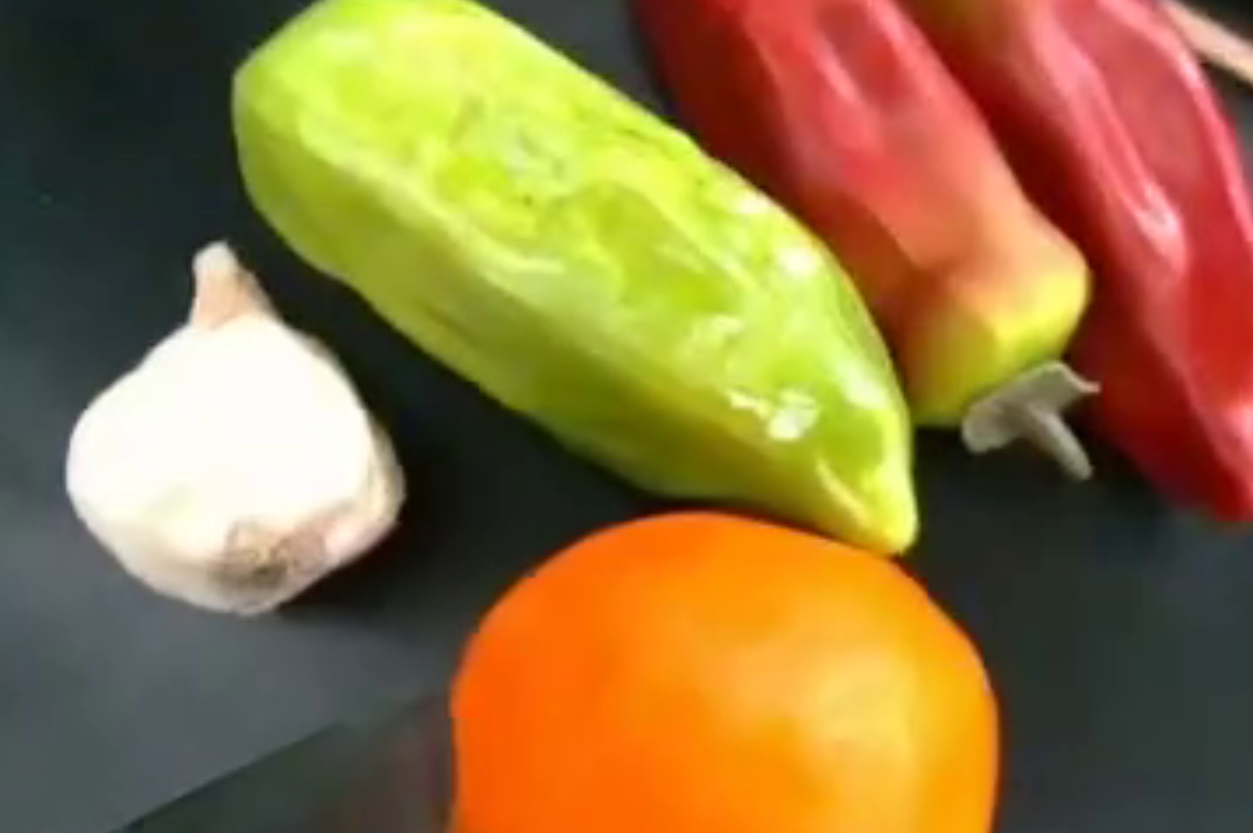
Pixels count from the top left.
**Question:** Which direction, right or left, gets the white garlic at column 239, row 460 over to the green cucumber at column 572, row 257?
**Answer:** Right.

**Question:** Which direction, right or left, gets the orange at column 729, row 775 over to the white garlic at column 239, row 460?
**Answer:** Left.

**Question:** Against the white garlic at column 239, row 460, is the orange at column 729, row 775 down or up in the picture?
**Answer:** Down.

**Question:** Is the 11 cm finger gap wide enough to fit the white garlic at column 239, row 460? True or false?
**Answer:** True.

